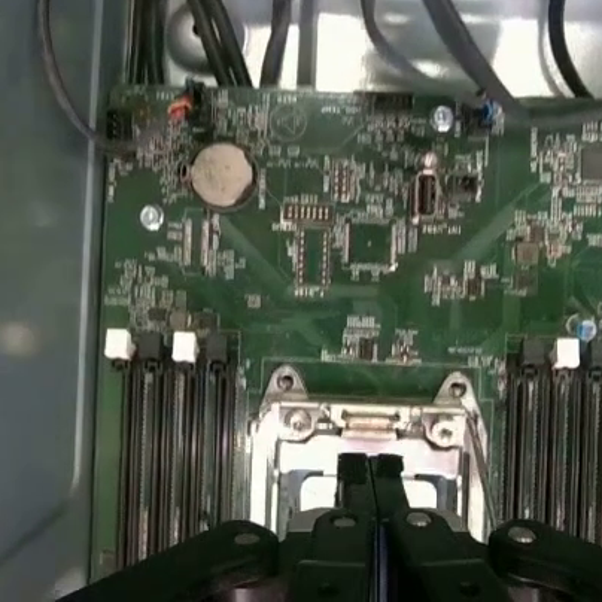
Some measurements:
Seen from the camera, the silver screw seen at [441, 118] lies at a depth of 194 mm.
